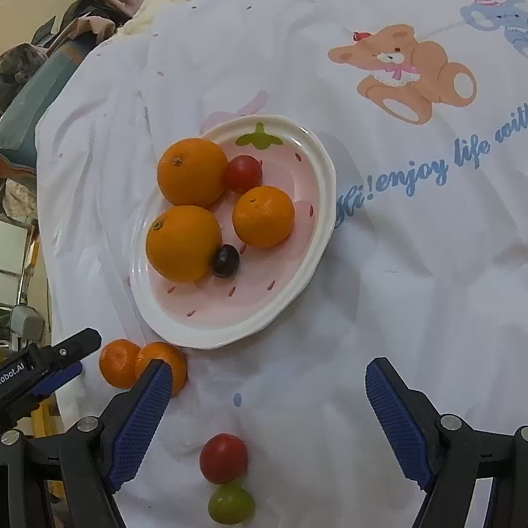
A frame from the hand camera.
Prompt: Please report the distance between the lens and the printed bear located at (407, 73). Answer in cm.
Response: Around 18.4 cm

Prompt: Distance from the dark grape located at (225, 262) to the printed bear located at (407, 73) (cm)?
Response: Around 21.6 cm

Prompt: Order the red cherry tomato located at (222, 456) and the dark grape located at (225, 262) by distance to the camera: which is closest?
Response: The red cherry tomato

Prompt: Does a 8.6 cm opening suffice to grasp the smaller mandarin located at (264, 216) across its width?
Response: Yes

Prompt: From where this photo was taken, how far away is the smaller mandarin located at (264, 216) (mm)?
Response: Around 194 mm

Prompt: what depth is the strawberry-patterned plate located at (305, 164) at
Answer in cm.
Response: Around 20.7 cm

